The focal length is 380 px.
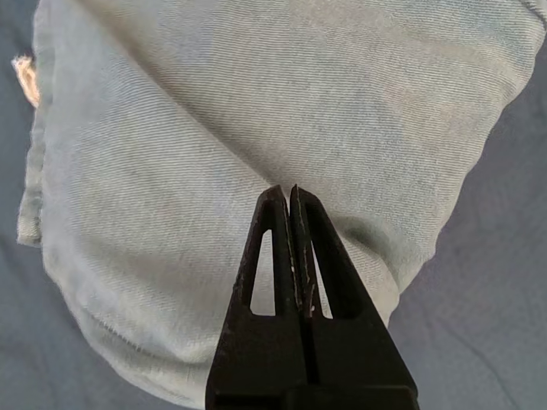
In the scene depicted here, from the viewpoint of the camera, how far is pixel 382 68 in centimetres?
19.9

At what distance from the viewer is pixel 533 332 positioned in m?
0.242

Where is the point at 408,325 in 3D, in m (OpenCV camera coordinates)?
(0.087, 0.078, 0.250)

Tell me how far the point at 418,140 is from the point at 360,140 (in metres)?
0.029

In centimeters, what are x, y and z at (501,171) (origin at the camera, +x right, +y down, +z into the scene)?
(13.8, -2.0, 23.6)

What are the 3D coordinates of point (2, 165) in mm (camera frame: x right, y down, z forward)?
(-198, -29, 265)

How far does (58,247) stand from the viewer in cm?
21.9

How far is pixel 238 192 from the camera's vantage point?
0.634 feet

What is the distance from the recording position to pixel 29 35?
0.835ft

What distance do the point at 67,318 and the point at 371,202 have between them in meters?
0.238

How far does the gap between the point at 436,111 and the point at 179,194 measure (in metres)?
0.140

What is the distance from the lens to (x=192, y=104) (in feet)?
0.685

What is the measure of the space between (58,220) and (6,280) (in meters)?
0.111

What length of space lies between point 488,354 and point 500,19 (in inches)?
7.70

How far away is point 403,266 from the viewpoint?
0.209 metres

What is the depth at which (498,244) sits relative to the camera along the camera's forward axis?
9.35 inches

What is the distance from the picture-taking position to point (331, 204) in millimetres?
210
